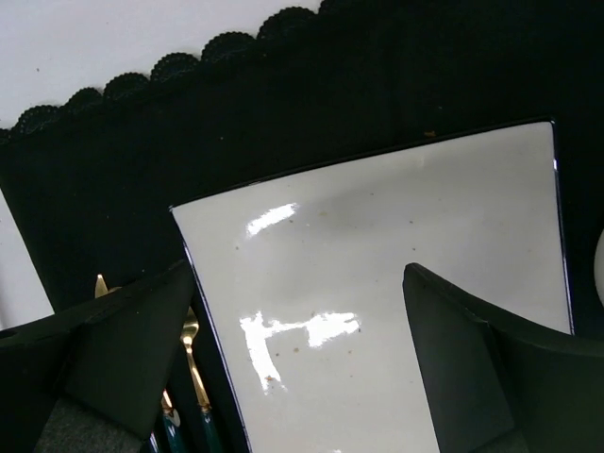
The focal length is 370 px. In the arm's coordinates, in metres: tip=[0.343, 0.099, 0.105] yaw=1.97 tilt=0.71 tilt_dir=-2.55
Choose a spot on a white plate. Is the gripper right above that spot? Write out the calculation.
White plate: at (300, 255)
Where the gripper would land: (321, 234)
Error right in the image ≈ -0.012 m
Error up in the image ≈ -0.013 m
Image right, in the arm's axes = (cos(yaw), sin(yaw)) = (cos(1.97), sin(1.97)) = (-0.389, 0.921)
Image up, in the arm's axes = (-sin(yaw), cos(yaw)) = (-0.921, -0.389)
Move = error right × image right + error up × image up = -0.012 × (-0.389, 0.921) + (-0.013) × (-0.921, -0.389) = (0.017, -0.006) m
New position = tip + move = (0.343, 0.099) + (0.017, -0.006) = (0.360, 0.093) m
Length of the move = √(0.017² + (-0.006)²) = 0.018 m
Lined up (within 0.02 m)? 0.018 < 0.02, so yes
